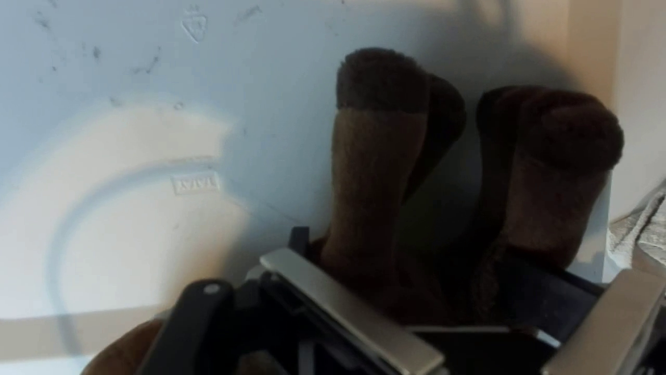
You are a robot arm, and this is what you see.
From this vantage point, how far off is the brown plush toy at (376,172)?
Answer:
About 114 millimetres.
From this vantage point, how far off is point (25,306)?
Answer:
About 190 millimetres.
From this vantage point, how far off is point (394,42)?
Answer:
About 151 millimetres.
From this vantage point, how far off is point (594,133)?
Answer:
About 112 millimetres.
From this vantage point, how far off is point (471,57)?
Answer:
About 152 millimetres.
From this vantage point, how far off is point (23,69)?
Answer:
About 157 millimetres.
